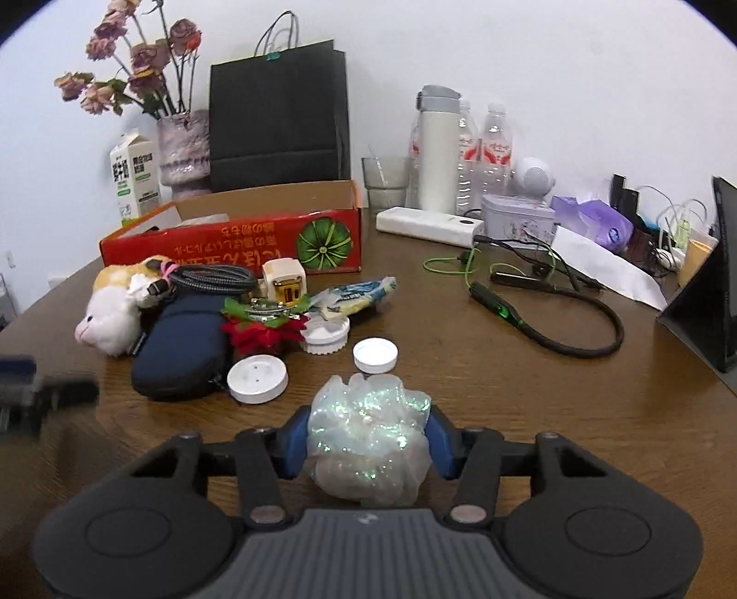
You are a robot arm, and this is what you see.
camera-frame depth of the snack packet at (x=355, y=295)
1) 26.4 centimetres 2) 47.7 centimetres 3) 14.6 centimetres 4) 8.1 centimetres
1) 26.4 centimetres
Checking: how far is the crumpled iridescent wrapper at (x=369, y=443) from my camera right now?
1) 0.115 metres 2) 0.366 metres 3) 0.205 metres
1) 0.115 metres
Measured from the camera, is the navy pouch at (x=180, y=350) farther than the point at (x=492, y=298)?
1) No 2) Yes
1) No
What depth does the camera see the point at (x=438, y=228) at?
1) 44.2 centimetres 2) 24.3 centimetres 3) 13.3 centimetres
1) 44.2 centimetres
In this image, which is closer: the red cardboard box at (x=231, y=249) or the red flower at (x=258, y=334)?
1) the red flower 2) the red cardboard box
1) the red flower
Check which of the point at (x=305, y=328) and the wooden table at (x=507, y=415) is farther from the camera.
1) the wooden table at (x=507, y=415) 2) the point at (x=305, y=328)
2) the point at (x=305, y=328)
